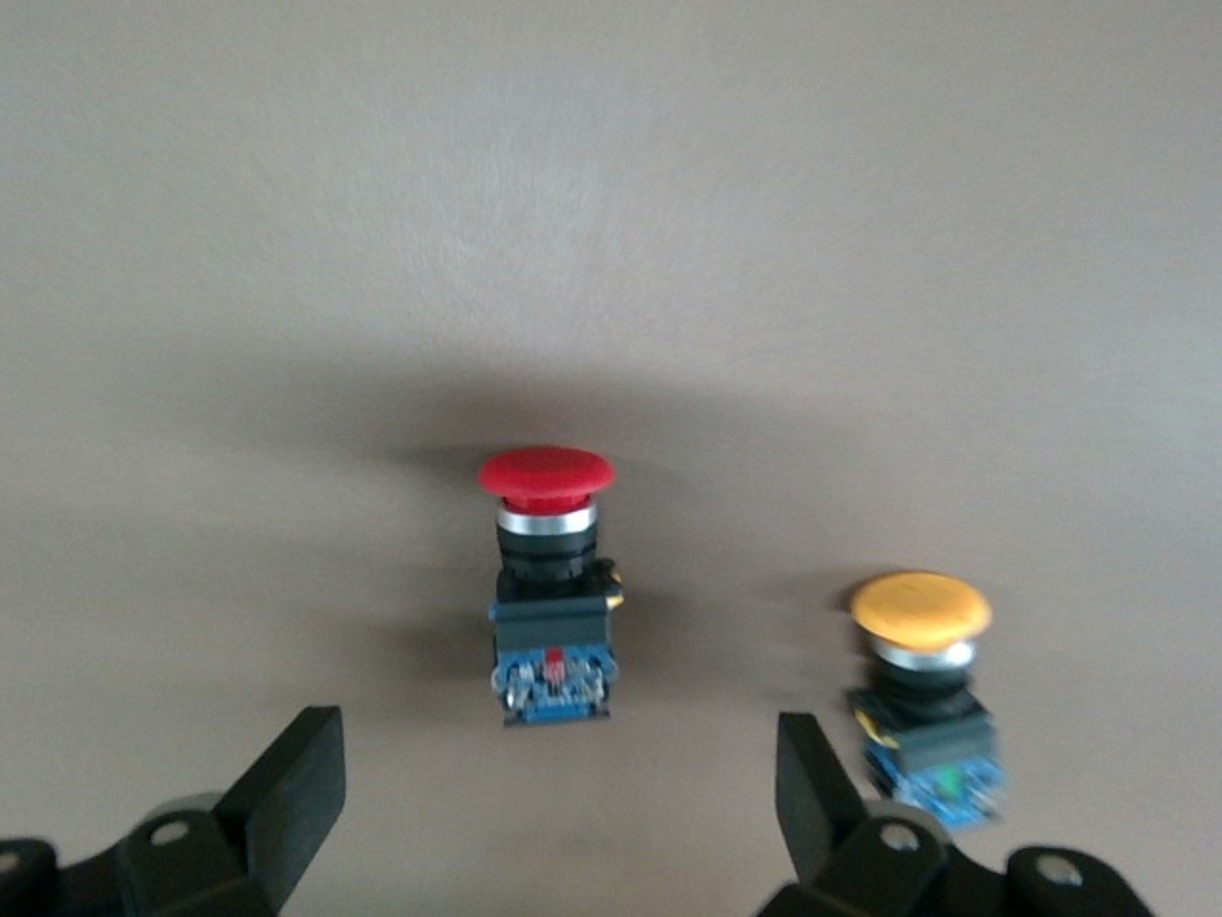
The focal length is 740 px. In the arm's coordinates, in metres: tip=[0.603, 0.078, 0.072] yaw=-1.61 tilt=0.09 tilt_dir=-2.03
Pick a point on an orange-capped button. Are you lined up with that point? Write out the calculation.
Orange-capped button: pixel (925, 681)
Spot straight below the gripper: (562, 647)
Gap right in the picture ~ 0.112 m
Gap up in the picture ~ -0.020 m
Picture right, in the arm's axes = (cos(yaw), sin(yaw)) = (cos(-1.61), sin(-1.61)) = (-0.039, -0.999)
Picture up, in the arm's axes = (-sin(yaw), cos(yaw)) = (0.999, -0.039)
Move = gap right * picture right + gap up * picture up = 0.112 * (-0.039, -0.999) + (-0.020) * (0.999, -0.039) = (-0.024, -0.111) m
Goal = tip + move = (0.603, 0.078) + (-0.024, -0.111) = (0.579, -0.033) m
Length of the move = sqrt((-0.024)**2 + (-0.111)**2) = 0.114 m
Lined up (within 0.02 m)? 0.114 >= 0.02, so no
